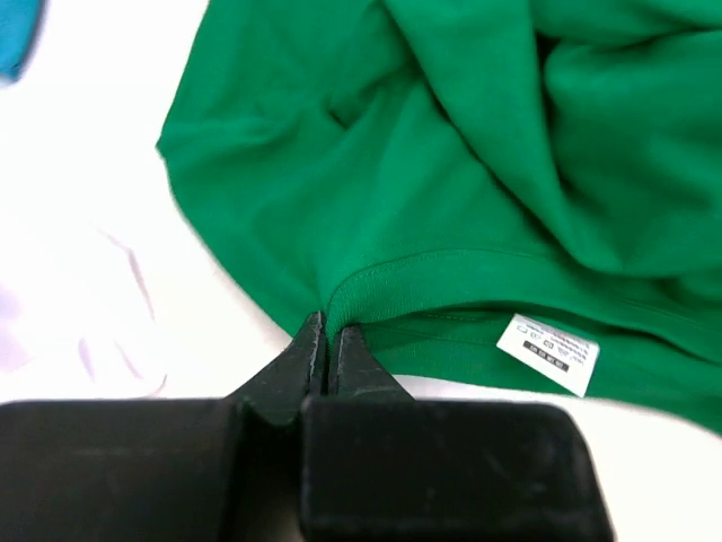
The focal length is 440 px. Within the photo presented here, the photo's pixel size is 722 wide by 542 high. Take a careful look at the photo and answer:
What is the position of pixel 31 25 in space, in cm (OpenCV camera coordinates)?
(-16.7, -12.9, 22.7)

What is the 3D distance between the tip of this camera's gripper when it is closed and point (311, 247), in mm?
43

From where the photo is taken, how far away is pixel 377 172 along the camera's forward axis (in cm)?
17.7

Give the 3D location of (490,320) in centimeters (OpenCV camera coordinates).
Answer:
(5.5, 1.8, 17.7)

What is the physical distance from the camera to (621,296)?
0.573 feet

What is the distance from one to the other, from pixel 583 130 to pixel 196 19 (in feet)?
0.637

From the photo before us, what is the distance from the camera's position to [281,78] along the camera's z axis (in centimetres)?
20.3

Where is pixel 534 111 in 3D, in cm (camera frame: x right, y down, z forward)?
(6.6, -5.9, 16.0)

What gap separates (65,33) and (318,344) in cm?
23.9

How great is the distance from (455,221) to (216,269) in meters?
0.118

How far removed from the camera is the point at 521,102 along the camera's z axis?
16.0 cm

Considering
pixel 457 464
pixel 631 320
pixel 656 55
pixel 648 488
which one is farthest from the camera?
pixel 648 488

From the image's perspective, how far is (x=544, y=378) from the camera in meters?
0.177

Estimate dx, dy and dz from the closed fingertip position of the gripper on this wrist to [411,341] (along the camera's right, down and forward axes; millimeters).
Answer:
(28, 9, 25)

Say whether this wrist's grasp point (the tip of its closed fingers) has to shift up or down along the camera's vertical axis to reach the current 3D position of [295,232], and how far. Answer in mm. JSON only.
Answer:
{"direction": "up", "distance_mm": 35}

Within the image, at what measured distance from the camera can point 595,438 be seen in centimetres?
19.5

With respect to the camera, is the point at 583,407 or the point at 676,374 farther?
the point at 583,407

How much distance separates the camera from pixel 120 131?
228 millimetres

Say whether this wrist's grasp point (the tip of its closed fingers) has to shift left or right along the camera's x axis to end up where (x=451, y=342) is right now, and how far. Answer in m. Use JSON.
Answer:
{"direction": "right", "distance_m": 0.045}

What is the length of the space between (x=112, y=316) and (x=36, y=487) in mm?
211

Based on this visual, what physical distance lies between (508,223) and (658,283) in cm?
6.3

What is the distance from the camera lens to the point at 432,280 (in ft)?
0.528

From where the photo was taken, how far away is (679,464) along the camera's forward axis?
0.626ft

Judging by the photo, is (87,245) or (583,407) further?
(87,245)

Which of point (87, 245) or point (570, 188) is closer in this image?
point (570, 188)

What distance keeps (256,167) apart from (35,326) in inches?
5.47

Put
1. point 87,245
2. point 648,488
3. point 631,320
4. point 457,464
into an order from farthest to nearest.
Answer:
point 87,245 > point 648,488 > point 631,320 > point 457,464
